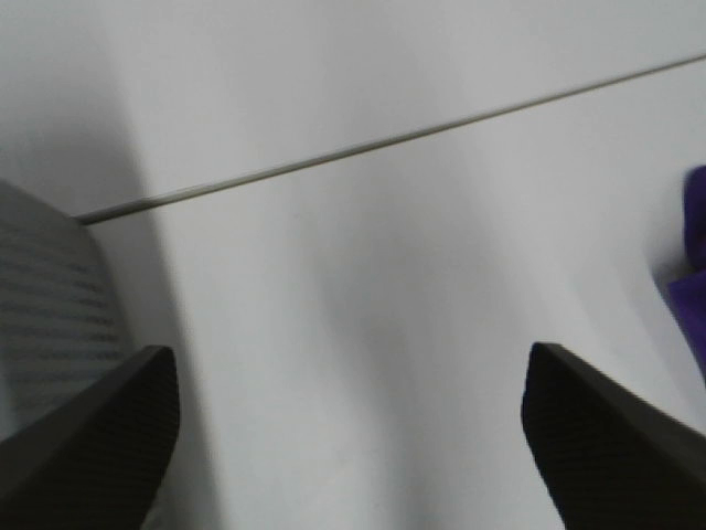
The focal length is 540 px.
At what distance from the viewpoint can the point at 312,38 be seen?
1.339ft

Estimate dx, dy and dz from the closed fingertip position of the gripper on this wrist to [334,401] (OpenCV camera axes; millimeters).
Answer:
(-10, 72, 234)

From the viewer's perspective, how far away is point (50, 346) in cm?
24.2

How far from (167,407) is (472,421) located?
10.71 inches

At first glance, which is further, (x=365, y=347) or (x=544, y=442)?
(x=365, y=347)

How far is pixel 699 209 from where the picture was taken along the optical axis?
1.193ft

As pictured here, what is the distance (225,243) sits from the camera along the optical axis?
38.1 cm

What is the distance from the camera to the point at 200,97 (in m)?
0.402

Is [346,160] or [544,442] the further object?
[346,160]

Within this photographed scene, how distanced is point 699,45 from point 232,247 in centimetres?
36.0

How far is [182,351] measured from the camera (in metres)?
0.367

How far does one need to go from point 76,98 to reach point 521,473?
397 millimetres

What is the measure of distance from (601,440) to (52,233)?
0.285 m

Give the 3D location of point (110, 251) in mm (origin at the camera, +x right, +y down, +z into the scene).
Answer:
(-160, 7, 365)

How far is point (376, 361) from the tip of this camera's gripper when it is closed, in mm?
243

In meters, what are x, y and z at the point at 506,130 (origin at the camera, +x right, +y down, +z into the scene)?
(0.110, -0.077, 0.385)

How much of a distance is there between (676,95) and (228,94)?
31.7 centimetres

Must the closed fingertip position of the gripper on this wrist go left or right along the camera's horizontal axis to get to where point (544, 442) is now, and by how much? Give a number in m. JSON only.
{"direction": "right", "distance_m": 0.039}

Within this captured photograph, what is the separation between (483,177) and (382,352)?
0.458ft

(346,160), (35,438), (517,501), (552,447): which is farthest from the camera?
(346,160)

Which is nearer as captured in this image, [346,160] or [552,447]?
[552,447]

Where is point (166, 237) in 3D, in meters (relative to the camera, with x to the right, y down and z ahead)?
(-0.130, -0.002, 0.384)

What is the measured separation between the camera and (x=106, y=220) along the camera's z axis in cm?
36.6

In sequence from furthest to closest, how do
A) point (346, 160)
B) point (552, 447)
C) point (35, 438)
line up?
point (346, 160), point (552, 447), point (35, 438)

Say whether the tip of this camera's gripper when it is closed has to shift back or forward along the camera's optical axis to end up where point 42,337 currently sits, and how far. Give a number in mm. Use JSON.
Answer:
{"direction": "forward", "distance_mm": 118}

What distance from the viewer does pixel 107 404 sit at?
0.090 metres

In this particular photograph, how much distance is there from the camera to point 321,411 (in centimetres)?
35.4
